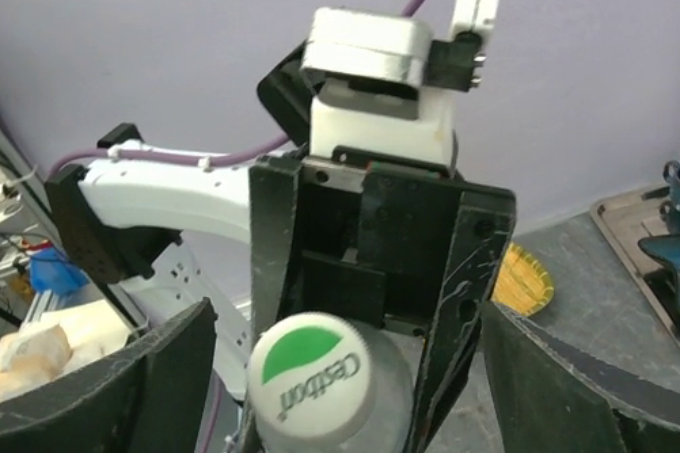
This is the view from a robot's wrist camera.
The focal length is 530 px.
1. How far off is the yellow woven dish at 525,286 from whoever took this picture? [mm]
Roughly 776 millimetres
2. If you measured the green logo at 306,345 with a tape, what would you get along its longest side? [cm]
Roughly 2 centimetres
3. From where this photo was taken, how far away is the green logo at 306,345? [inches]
Roughly 5 inches
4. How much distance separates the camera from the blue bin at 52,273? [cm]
Roughly 107 centimetres
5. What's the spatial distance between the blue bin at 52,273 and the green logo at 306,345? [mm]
Roughly 1115 millimetres
